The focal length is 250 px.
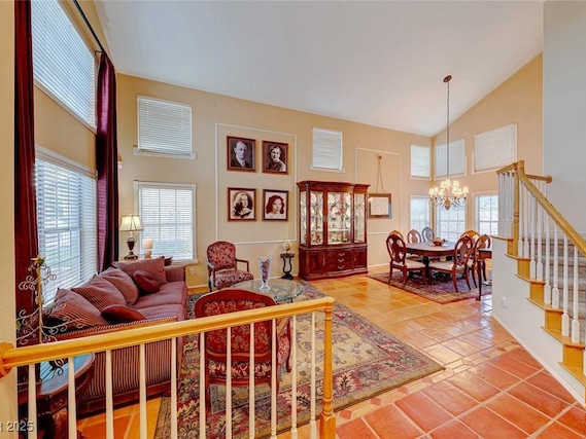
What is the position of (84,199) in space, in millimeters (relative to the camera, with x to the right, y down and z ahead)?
(-2642, -252, 3388)

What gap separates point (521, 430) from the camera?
63.5 inches

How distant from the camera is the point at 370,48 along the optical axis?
4180mm

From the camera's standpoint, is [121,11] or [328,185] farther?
[328,185]

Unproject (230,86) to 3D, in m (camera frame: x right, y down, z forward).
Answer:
(-1.18, -2.54, 4.92)

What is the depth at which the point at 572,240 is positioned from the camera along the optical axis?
6.35 ft

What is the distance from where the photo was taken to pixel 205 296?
5.43 ft

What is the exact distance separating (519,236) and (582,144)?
1.98 m

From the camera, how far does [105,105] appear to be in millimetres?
3723

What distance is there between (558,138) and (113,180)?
260 inches

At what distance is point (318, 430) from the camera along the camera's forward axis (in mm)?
1634

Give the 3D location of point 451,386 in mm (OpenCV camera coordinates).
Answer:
(1335, 1396, 2065)

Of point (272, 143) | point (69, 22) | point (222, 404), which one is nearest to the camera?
point (222, 404)

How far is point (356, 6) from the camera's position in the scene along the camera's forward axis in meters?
3.46

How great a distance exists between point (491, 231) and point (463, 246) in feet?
7.57

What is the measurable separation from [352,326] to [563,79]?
4676mm

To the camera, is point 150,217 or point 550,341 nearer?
point 550,341

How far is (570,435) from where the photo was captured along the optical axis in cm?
156

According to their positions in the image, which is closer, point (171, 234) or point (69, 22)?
point (69, 22)

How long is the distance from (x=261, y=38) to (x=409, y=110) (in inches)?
157

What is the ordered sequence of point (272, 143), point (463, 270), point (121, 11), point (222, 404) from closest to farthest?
point (222, 404) < point (121, 11) < point (463, 270) < point (272, 143)

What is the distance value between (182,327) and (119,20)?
4.42m

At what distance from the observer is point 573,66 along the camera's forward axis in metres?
3.42
